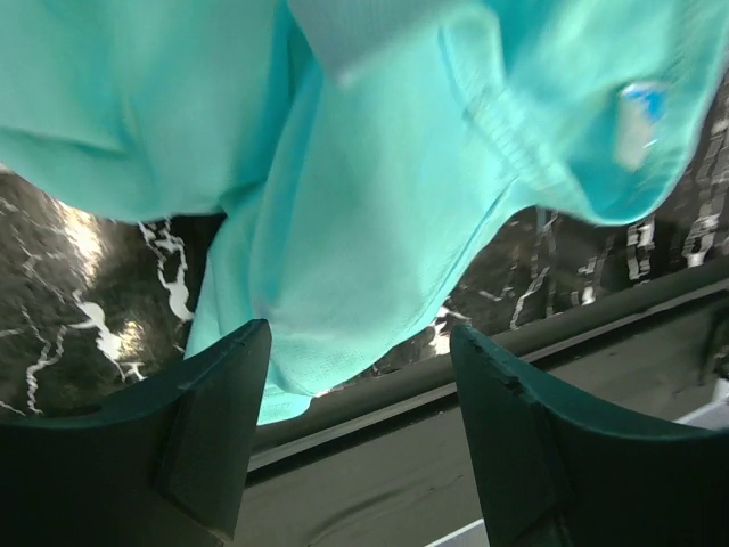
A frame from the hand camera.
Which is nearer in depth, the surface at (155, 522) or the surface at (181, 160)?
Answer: the surface at (155, 522)
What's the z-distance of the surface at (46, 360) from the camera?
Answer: 17.9 centimetres
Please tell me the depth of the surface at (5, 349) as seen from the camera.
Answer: 17.2 centimetres
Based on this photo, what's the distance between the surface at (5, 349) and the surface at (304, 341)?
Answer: 11.9 centimetres
